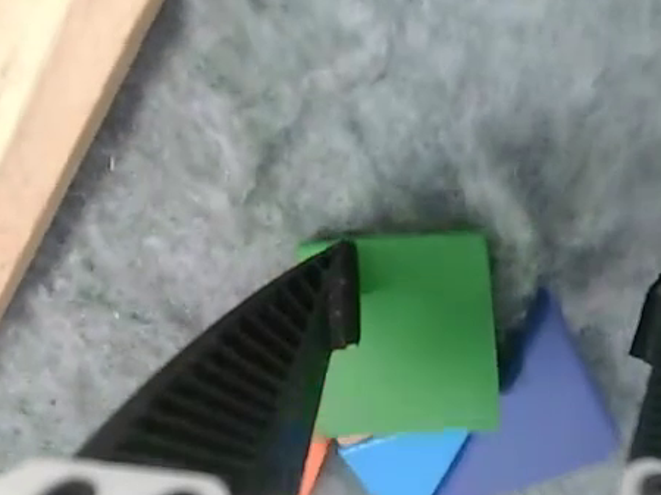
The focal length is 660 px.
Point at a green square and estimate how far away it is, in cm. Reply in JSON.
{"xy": [420, 373], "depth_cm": 12.5}
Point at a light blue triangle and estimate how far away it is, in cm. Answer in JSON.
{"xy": [401, 469], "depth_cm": 14.4}
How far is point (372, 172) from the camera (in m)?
0.122
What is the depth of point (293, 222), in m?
0.127
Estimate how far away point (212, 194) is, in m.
0.125
